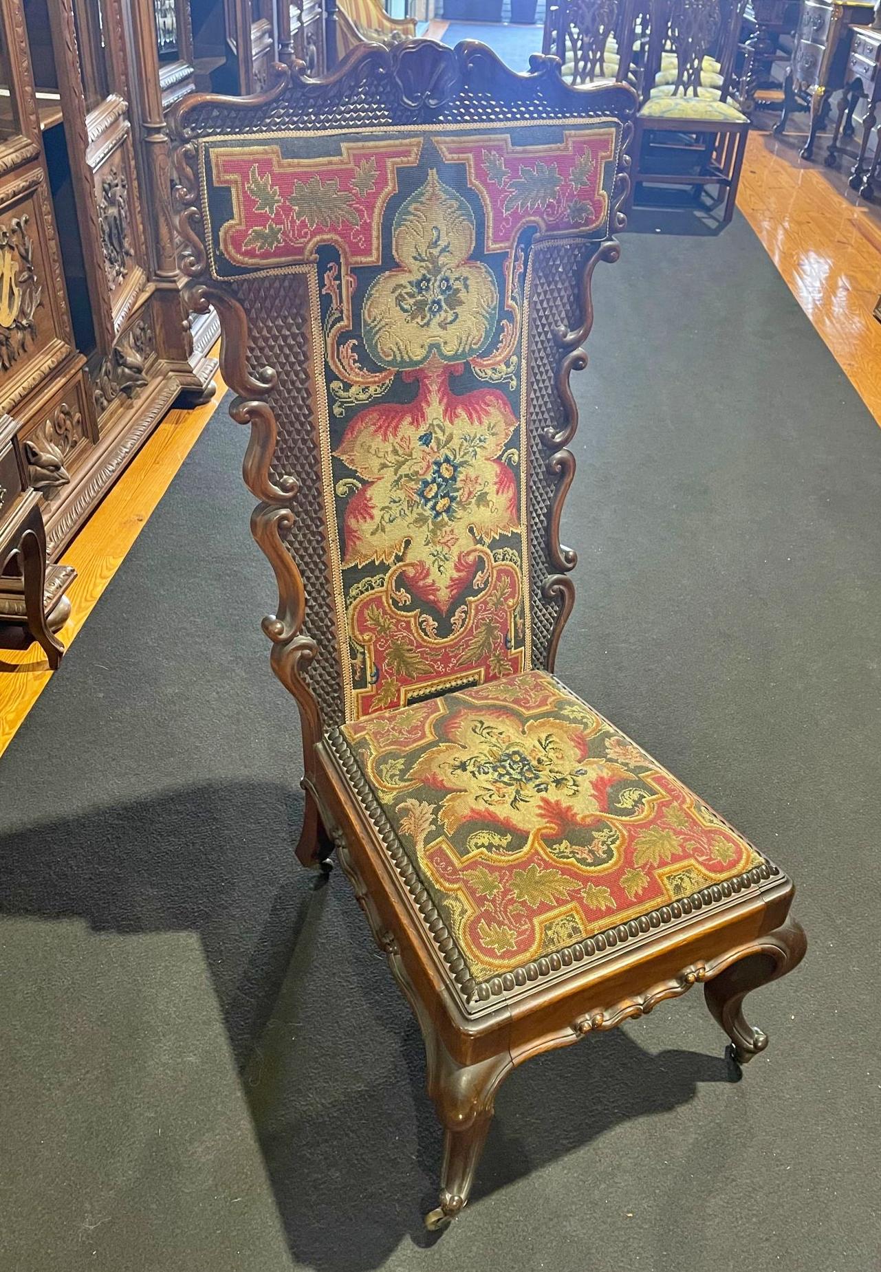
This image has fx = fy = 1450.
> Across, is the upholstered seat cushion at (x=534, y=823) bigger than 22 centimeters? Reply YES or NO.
YES
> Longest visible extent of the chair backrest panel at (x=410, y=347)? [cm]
Approximately 73.0 centimeters
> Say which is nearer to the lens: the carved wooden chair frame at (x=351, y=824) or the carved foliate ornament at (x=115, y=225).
The carved wooden chair frame
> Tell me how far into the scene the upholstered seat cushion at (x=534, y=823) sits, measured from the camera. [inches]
Approximately 63.0 inches
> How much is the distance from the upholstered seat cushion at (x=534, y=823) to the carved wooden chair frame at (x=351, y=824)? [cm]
Approximately 22.0 centimeters
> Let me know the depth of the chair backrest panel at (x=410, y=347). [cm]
Approximately 163.1 centimeters
